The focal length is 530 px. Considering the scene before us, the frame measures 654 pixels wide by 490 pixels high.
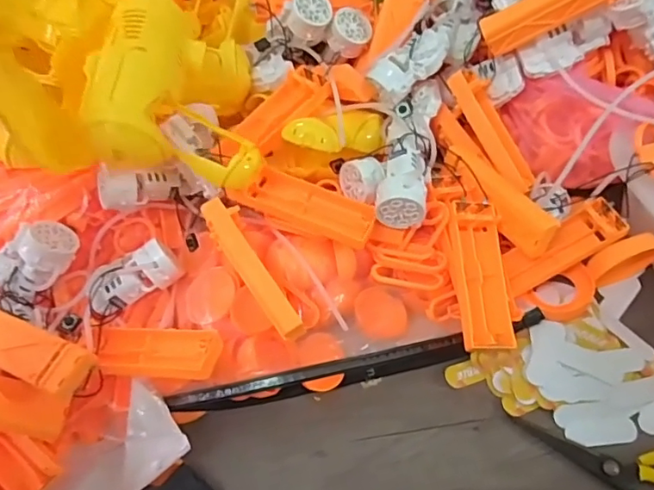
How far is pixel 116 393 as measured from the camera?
36.7cm

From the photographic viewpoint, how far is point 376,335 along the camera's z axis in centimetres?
40.3

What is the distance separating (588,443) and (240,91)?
394 mm

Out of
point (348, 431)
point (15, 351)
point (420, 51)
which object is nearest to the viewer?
point (15, 351)

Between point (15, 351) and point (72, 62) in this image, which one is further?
point (72, 62)

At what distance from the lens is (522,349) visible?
0.39 meters

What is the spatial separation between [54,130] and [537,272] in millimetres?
365

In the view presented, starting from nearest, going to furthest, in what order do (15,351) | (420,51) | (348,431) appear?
(15,351) < (348,431) < (420,51)

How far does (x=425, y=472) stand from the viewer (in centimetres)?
36.1

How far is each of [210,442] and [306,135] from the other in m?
0.23

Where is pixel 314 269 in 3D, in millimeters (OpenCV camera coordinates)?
(-9, 18, 387)

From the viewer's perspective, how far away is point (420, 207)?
0.36 meters

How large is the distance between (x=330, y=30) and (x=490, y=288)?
0.846 feet

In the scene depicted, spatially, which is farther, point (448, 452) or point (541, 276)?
point (541, 276)

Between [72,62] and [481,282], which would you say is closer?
[481,282]

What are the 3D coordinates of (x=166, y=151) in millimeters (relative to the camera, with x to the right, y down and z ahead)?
(-109, -64, 370)

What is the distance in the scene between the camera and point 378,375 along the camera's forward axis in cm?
40.2

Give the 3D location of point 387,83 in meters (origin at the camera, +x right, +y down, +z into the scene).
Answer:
(0.049, -0.129, 0.427)

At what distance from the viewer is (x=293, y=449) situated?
15.00 inches

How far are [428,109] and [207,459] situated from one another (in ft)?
1.05

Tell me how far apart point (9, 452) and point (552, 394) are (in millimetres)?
384

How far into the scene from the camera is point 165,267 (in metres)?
0.39

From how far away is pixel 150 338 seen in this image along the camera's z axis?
0.37 metres
